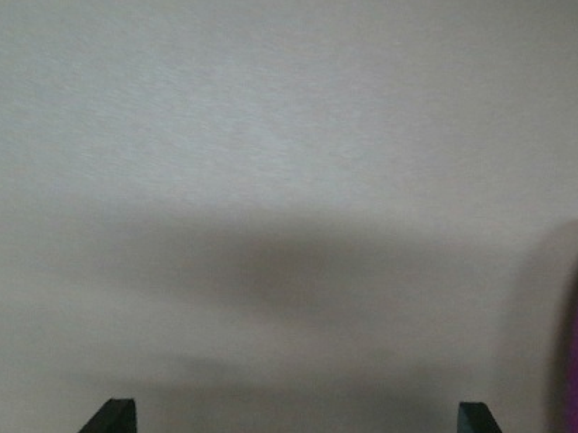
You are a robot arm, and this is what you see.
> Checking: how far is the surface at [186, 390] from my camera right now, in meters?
0.22 m.
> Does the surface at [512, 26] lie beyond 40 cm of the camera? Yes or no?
No.
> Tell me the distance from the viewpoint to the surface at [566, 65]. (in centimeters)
22 cm.
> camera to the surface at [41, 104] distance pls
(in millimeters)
211 mm.
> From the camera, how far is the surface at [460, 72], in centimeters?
21 cm.
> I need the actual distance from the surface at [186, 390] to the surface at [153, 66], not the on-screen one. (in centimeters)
13 cm.
